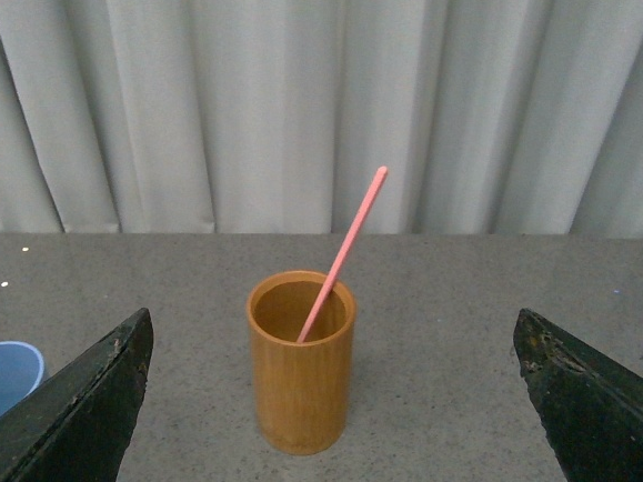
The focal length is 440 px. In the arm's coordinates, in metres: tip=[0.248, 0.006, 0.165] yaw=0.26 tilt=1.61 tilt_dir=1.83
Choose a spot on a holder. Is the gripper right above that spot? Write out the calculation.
Holder: at (301, 362)
Going straight down, the gripper lands: below the image
Gap right in the image ≈ -0.004 m
Gap up in the image ≈ 0.142 m
Image right, in the arm's axes = (cos(yaw), sin(yaw)) = (cos(0.26), sin(0.26)) = (0.966, 0.257)
Image up, in the arm's axes = (-sin(yaw), cos(yaw)) = (-0.257, 0.966)
Move = gap right × image right + gap up × image up = -0.004 × (0.966, 0.257) + 0.142 × (-0.257, 0.966) = (-0.040, 0.136) m
New position = tip + move = (0.248, 0.006) + (-0.040, 0.136) = (0.208, 0.142) m
Length of the move = √((-0.040)² + 0.136²) = 0.142 m
Lined up (within 0.02 m)? 0.142 ≥ 0.02, so no
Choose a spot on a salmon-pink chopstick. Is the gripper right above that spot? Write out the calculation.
Salmon-pink chopstick: at (343, 254)
Going straight down, the gripper lands: below the image
Gap right in the image ≈ 0.030 m
Gap up in the image ≈ 0.206 m
Image right, in the arm's axes = (cos(yaw), sin(yaw)) = (cos(0.26), sin(0.26)) = (0.966, 0.257)
Image up, in the arm's axes = (-sin(yaw), cos(yaw)) = (-0.257, 0.966)
Move = gap right × image right + gap up × image up = 0.030 × (0.966, 0.257) + 0.206 × (-0.257, 0.966) = (-0.024, 0.207) m
New position = tip + move = (0.248, 0.006) + (-0.024, 0.207) = (0.224, 0.213) m
Length of the move = √((-0.024)² + 0.207²) = 0.208 m
Lined up (within 0.02 m)? 0.208 ≥ 0.02, so no
